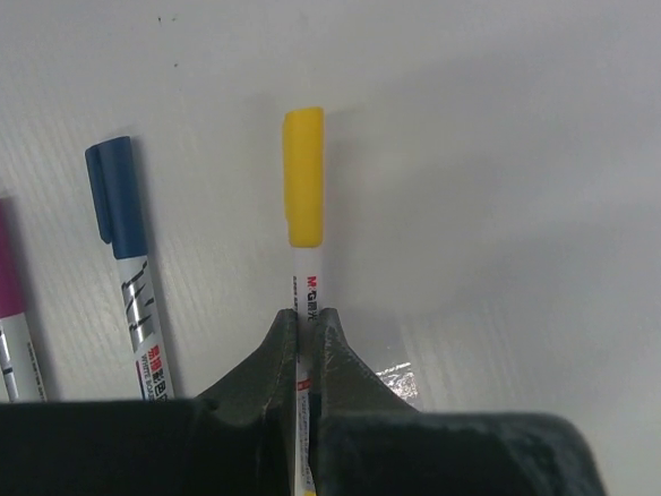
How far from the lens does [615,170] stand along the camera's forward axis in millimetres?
170

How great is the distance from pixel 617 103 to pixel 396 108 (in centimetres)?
8.8

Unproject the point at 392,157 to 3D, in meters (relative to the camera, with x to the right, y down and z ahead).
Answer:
(0.023, -0.033, 0.163)

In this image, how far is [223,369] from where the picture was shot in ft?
0.537

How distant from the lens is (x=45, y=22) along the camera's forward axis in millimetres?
151

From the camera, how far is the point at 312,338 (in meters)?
0.142

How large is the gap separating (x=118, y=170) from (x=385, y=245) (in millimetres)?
97

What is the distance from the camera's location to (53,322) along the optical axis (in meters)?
0.158

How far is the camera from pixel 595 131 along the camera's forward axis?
168 mm

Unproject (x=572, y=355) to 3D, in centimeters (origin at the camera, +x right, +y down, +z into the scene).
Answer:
(9.6, 4.3, 17.4)

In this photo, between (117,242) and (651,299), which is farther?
(651,299)

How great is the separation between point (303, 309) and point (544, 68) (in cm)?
12.9

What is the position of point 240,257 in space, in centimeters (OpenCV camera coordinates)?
(-3.3, 0.4, 16.1)

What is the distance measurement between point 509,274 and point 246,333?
10.3 cm

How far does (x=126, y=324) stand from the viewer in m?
0.160

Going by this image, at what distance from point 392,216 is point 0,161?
14.0 cm

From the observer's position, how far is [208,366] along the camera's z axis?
0.163 meters

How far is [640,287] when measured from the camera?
0.174 m

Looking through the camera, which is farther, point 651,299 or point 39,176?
point 651,299
